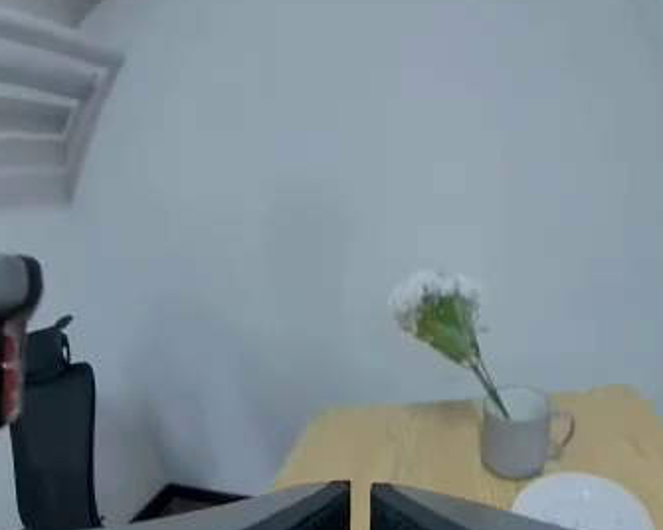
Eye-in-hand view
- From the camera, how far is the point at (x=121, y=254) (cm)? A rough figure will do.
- 117 cm
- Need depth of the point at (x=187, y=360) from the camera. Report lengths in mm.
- 1117 mm
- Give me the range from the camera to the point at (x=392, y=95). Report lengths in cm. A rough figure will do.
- 77 cm
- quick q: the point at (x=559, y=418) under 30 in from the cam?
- yes
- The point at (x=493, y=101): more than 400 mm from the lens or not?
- yes
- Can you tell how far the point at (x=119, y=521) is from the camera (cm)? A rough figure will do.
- 99 cm
